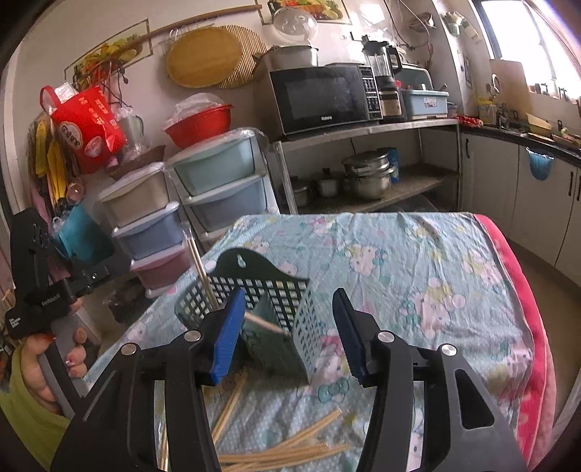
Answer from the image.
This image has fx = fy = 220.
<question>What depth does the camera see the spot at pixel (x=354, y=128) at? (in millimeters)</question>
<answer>around 778 mm</answer>
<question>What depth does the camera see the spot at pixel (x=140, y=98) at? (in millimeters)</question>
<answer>around 747 mm</answer>
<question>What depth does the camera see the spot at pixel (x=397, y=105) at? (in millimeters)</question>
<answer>around 789 mm</answer>
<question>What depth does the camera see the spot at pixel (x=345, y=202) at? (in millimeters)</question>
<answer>around 1019 mm</answer>
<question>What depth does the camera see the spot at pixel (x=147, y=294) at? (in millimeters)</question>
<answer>around 850 mm</answer>
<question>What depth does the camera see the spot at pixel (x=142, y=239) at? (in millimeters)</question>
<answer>around 755 mm</answer>
